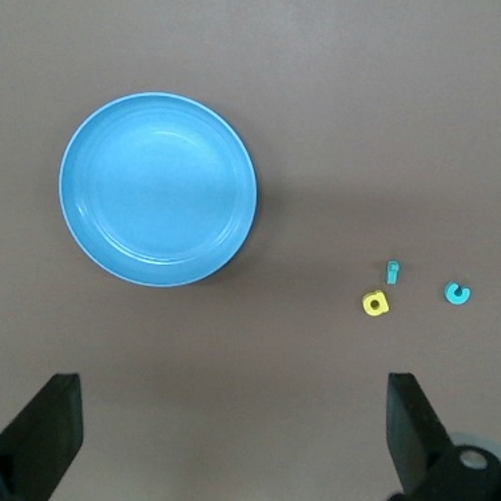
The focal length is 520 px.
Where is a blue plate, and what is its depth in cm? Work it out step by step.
Location: (155, 173)
Edges: (59, 180), (256, 198)
Size in pixels = sqrt((256 - 59)**2 + (198 - 180)**2) = 198 px
Physical size ~ 19.8 cm
Distance from the camera = focal length * physical size / size in pixels = 520 * 19.8 / 198 = 52.0 cm
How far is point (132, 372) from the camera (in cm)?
58.4
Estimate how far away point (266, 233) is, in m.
0.552
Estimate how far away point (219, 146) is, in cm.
52.7
